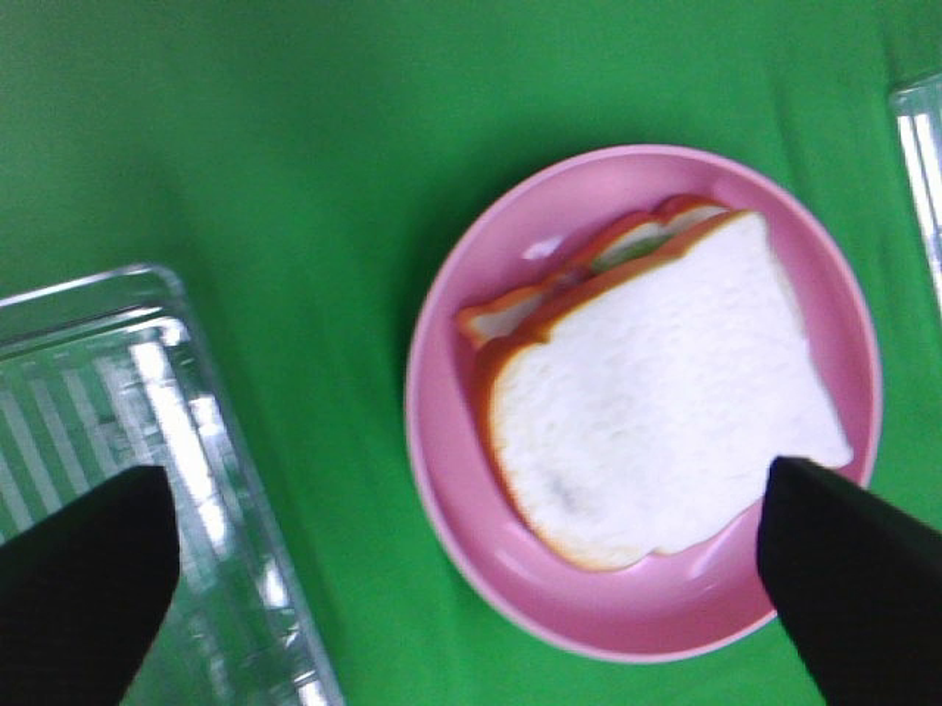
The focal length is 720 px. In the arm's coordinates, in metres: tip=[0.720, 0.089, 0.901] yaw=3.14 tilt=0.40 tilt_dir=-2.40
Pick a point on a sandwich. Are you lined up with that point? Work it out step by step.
Sandwich: pixel (663, 399)
Going straight down, the gripper lands at: (330, 359)
Gap right in the picture ≈ 0.124 m
Gap up in the picture ≈ -0.014 m
Picture right, in the arm's axes = (cos(yaw), sin(yaw)) = (cos(3.14), sin(3.14)) = (-1.000, 0.002)
Picture up, in the arm's axes = (-sin(yaw), cos(yaw)) = (-0.002, -1.000)
Move = gap right × picture right + gap up × picture up = 0.124 × (-1.000, 0.002) + (-0.014) × (-0.002, -1.000) = (-0.124, 0.014) m
Goal = tip + move = (0.720, 0.089) + (-0.124, 0.014) = (0.596, 0.103) m
Distance to move = √((-0.124)² + 0.014²) = 0.125 m
Lined up (within 0.02 m)? 0.125 ≥ 0.02, so no
